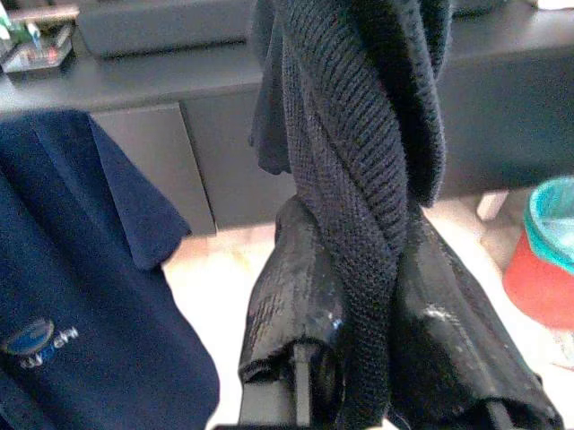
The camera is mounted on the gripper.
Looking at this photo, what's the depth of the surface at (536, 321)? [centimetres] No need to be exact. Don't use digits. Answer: seventy-eight centimetres
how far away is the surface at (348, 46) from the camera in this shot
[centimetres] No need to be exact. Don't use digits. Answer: six centimetres
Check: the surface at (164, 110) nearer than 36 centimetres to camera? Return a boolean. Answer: false
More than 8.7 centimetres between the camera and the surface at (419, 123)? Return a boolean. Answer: false
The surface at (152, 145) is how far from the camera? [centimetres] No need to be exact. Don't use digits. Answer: fifty-five centimetres
